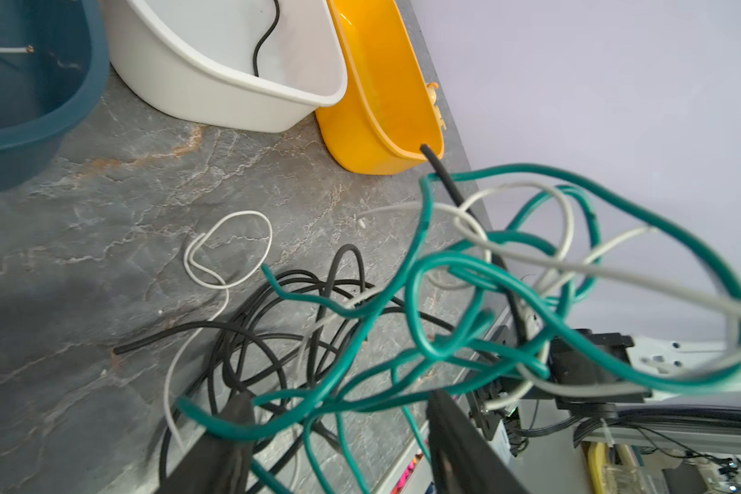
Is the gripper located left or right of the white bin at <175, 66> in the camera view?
Right.
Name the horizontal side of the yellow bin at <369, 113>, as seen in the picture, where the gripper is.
Left.
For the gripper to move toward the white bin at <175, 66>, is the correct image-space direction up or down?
Up.
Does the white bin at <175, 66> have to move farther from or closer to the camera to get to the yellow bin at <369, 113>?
Farther.
